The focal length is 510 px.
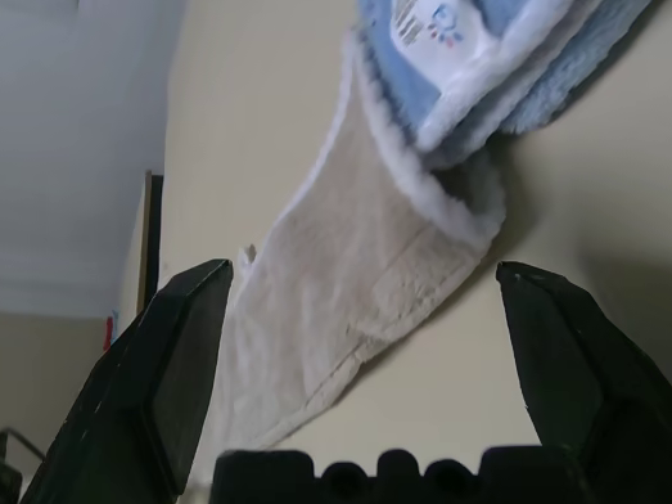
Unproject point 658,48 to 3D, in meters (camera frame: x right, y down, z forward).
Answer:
(0.076, -0.048, 0.120)

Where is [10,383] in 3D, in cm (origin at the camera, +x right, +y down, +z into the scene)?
(-122.0, 49.5, 182.8)

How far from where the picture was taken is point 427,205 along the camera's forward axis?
146 millimetres

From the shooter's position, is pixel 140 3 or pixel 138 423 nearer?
pixel 138 423

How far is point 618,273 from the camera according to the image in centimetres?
12.4

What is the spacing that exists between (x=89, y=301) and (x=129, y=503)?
2384 mm

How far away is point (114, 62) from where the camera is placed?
1363 millimetres

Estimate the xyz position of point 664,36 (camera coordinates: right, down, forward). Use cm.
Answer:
(7.7, -5.0, 11.9)

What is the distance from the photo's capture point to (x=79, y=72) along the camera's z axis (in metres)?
1.360

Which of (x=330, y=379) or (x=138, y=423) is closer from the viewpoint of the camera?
(x=138, y=423)

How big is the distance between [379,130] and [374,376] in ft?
0.364

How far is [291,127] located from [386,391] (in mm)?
233

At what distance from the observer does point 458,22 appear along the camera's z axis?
4.92 inches

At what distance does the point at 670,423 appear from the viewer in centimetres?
7.4

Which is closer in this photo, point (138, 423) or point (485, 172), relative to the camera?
point (138, 423)

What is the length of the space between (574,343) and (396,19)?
0.098 metres

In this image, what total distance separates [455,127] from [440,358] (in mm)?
80

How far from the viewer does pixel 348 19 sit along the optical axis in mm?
302

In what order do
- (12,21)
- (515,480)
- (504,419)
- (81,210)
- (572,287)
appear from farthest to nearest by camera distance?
(81,210), (12,21), (504,419), (572,287), (515,480)

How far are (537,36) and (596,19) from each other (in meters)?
0.014

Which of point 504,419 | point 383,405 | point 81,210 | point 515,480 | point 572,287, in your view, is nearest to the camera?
point 515,480

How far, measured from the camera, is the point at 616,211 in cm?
12.6

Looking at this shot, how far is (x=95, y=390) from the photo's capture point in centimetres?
7.7
